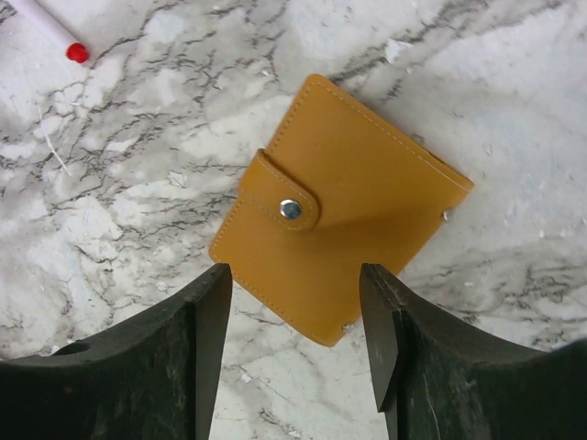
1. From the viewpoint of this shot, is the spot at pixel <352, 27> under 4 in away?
No
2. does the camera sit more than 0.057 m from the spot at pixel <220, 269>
Yes
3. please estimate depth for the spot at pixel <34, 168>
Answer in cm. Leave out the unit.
24.2
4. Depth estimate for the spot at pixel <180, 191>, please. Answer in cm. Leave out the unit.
21.2
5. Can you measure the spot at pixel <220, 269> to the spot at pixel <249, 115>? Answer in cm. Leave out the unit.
8.1
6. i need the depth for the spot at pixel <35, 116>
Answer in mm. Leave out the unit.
229
